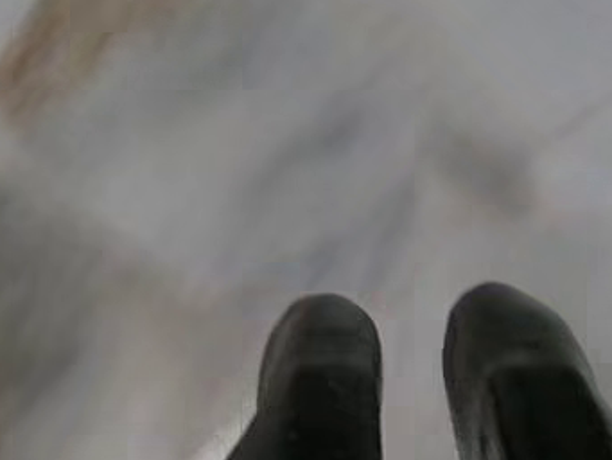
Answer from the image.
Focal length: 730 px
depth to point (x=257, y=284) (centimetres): 65
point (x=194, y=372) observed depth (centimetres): 65
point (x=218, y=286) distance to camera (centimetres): 66
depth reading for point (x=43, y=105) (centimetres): 70
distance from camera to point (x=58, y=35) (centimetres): 71
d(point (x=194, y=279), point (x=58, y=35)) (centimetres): 26
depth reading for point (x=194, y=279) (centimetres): 66
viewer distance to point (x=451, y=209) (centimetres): 65
